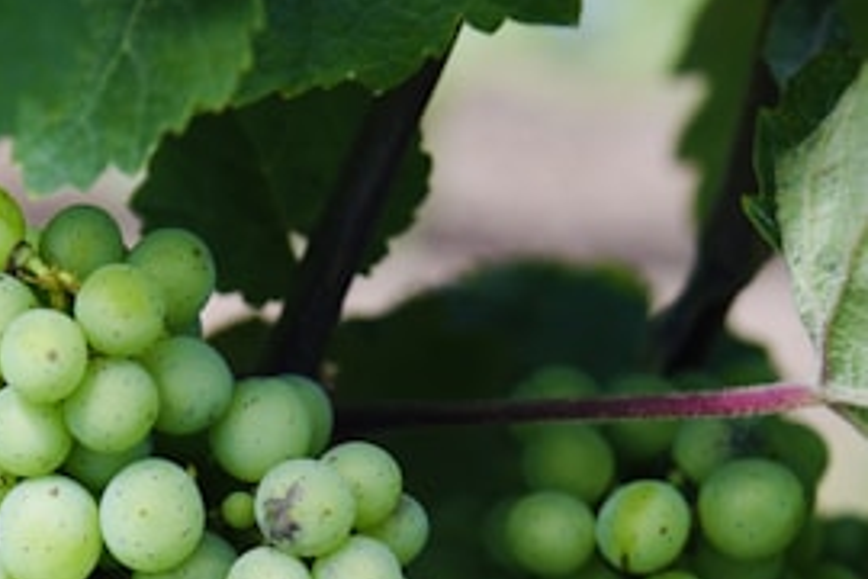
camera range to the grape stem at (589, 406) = 50.7 cm
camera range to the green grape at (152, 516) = 46.5 cm
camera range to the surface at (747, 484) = 51.8 cm
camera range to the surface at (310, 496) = 46.8 cm
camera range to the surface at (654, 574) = 53.3 cm
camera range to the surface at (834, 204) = 49.3 cm
